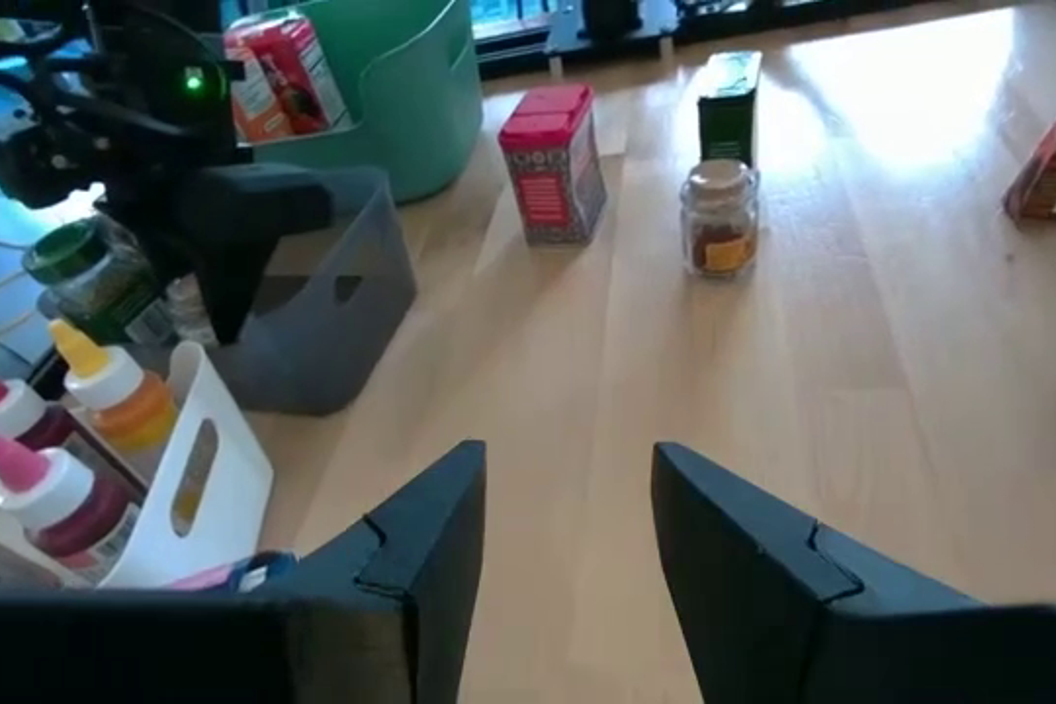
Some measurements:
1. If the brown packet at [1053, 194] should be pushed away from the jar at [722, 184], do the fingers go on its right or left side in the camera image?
left
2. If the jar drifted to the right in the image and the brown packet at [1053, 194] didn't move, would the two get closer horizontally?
yes
